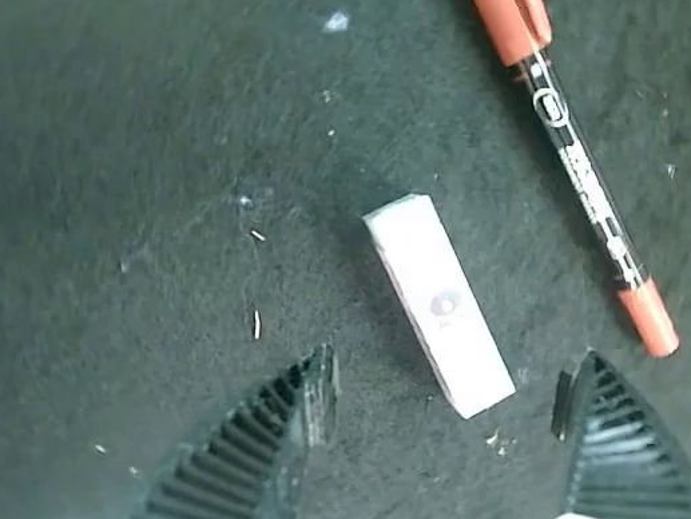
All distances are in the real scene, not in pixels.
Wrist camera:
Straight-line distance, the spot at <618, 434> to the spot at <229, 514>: 64mm.
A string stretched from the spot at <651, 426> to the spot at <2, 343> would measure 164mm.
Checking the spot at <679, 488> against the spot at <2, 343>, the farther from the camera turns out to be the spot at <2, 343>.
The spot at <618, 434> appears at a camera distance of 100mm.
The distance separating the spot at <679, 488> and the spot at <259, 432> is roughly 67mm.
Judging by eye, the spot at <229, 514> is 89mm from the camera.
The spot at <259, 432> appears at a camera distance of 103mm.
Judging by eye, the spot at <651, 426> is 101mm from the camera.
